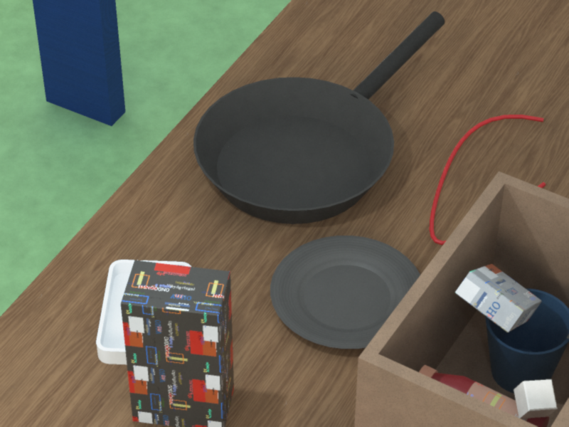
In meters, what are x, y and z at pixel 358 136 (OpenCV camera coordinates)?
(0.091, -0.095, 1.897)

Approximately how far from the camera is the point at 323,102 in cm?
191.9

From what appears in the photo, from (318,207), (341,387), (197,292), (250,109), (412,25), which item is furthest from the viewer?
(412,25)

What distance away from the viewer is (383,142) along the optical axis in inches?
72.95

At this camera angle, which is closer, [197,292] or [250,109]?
[197,292]

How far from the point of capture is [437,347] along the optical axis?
160.8cm

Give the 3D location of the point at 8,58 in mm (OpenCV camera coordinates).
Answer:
(-621, -349, 3448)

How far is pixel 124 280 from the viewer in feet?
5.668

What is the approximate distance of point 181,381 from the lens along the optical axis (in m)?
1.530

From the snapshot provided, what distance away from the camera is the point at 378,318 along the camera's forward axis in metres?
1.686

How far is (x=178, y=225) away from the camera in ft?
5.886

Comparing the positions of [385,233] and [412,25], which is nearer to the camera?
[385,233]

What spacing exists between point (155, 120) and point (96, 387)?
1.721 m

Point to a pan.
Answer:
(301, 141)

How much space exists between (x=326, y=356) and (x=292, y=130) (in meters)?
0.365

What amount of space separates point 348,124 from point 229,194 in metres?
0.219

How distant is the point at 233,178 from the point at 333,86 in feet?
0.592

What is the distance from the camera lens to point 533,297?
157.6 cm

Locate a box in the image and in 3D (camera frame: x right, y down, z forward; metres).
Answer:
(498, 297), at (0.210, 0.082, 1.506)
